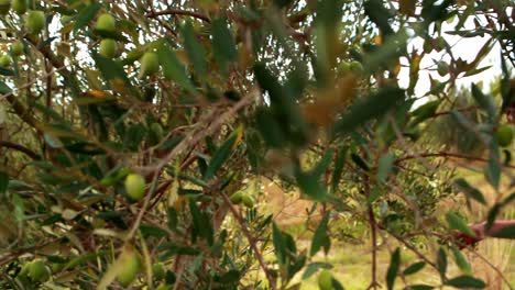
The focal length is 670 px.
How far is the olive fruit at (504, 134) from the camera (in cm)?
75.1
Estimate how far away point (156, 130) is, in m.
0.883
